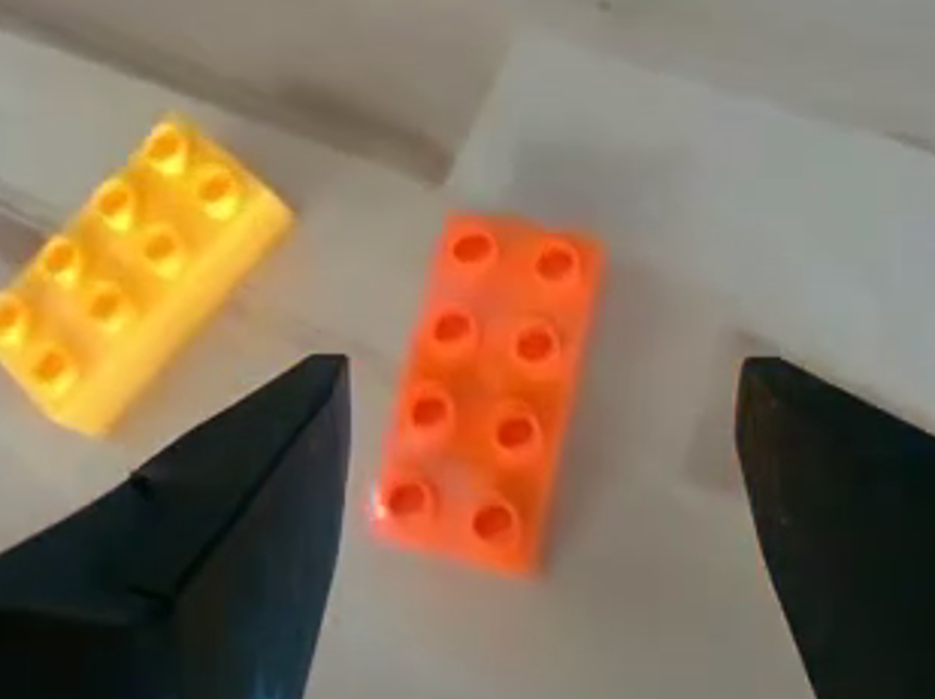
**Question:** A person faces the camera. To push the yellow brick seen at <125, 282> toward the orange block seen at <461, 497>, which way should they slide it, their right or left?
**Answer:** left

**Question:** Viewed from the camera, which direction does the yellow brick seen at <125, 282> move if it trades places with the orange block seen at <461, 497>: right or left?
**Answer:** right

